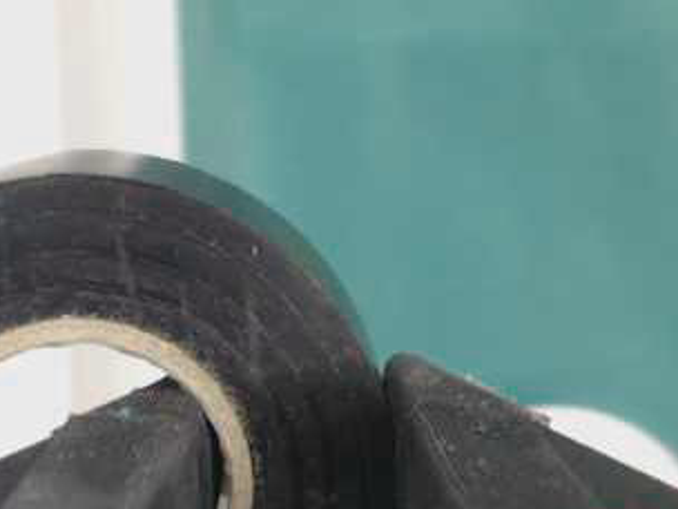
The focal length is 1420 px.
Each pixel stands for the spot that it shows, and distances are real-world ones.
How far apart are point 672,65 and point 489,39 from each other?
5.4 cm

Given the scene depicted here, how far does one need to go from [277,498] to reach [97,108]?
28.7 cm

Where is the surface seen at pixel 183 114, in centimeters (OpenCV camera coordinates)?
(-4.6, -4.1, 42.5)

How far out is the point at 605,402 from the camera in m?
0.418

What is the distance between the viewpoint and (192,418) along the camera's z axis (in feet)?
0.475

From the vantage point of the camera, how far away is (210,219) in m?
0.143

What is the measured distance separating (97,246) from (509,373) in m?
0.289

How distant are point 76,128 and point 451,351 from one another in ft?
0.424

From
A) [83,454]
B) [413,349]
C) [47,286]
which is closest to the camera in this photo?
[83,454]

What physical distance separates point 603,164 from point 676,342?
5.6 cm

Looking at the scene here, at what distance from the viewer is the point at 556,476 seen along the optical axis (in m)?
0.118

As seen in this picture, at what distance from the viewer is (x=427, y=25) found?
1.395 ft

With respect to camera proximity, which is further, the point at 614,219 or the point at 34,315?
the point at 614,219

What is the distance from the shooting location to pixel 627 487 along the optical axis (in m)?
0.118

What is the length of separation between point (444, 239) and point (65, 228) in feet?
0.938

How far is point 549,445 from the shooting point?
13.1 centimetres

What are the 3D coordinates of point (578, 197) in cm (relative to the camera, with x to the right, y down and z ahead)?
(7.1, -1.6, 42.2)

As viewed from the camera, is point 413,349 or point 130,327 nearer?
point 130,327

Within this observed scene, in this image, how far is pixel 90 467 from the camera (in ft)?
0.390

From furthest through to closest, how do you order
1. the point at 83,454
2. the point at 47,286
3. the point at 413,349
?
the point at 413,349 → the point at 47,286 → the point at 83,454

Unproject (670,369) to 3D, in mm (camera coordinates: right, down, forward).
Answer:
(97, 34, 418)

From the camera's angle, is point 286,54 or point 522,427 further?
point 286,54

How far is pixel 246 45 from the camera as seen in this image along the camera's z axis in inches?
16.77
